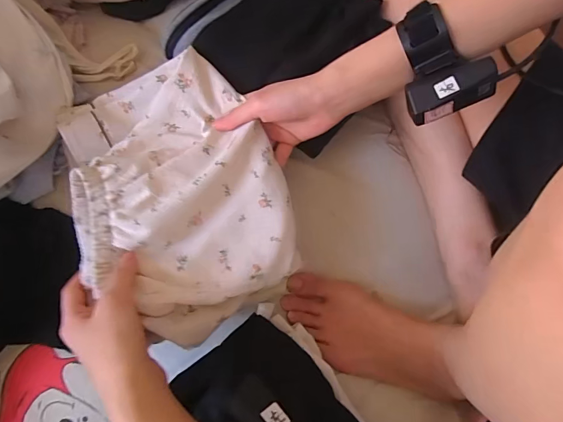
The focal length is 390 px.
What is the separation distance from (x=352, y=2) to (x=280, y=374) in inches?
15.57

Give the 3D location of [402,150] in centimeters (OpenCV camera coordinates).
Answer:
(15.4, -7.6, 49.7)

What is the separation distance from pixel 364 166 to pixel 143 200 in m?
0.262

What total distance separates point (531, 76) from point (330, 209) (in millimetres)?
248

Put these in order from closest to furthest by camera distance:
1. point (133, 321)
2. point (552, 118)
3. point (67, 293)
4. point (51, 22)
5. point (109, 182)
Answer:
point (133, 321), point (67, 293), point (109, 182), point (552, 118), point (51, 22)

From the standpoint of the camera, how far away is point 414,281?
45.6 centimetres

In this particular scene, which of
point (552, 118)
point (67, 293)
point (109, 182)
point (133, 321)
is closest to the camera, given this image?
point (133, 321)

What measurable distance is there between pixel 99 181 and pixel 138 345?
0.543 ft

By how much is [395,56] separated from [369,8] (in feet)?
0.439

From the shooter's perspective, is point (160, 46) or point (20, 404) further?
point (160, 46)

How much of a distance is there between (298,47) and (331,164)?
0.136 m

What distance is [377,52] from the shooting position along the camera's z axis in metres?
0.344

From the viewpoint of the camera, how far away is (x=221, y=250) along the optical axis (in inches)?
14.06

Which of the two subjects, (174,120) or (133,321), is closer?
(133,321)

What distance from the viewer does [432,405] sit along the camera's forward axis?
1.348ft

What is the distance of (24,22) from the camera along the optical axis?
40.3cm

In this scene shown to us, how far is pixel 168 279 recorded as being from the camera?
13.19 inches

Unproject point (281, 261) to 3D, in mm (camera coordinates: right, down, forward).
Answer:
(0, 46, 356)

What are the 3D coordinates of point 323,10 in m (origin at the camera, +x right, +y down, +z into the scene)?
(0.047, -0.223, 0.437)

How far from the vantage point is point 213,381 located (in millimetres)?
335

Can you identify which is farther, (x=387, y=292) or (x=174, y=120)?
(x=387, y=292)

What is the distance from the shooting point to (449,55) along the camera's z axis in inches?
12.82

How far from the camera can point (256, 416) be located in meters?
0.248
